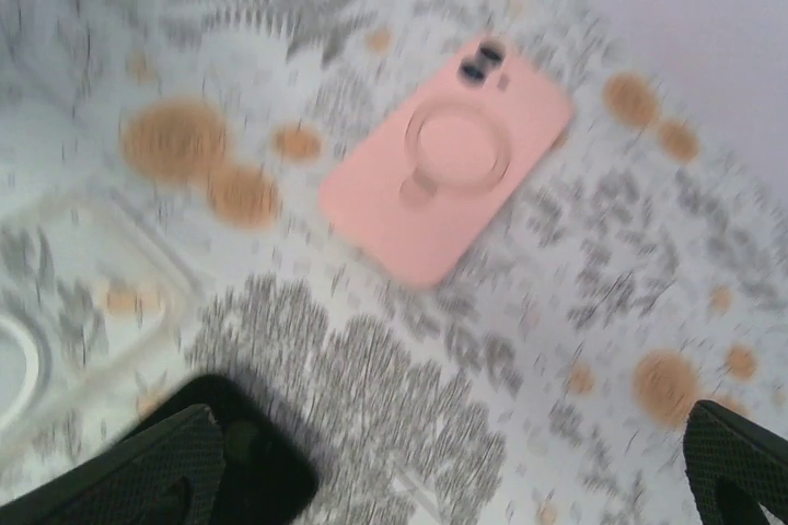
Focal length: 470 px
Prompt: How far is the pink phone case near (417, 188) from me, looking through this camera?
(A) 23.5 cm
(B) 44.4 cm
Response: A

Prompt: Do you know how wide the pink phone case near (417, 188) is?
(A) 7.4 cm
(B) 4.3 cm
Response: A

